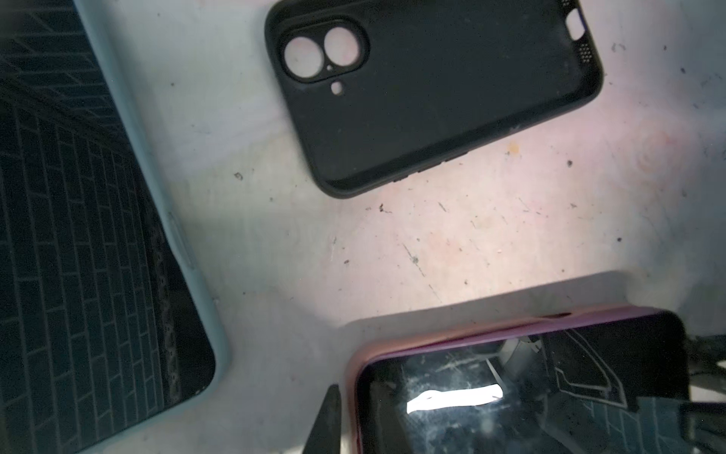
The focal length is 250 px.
How far is the black case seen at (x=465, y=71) beyond where the jaws currently end, along the gripper axis?
1) 8 centimetres
2) 11 centimetres
3) 16 centimetres
4) 5 centimetres
1
In camera terms, does the TCP go up or down to point at the black case?
1) up
2) down
1
Lateral offset, tool tip to the black case?
1) 5 centimetres to the left
2) 5 centimetres to the right
2
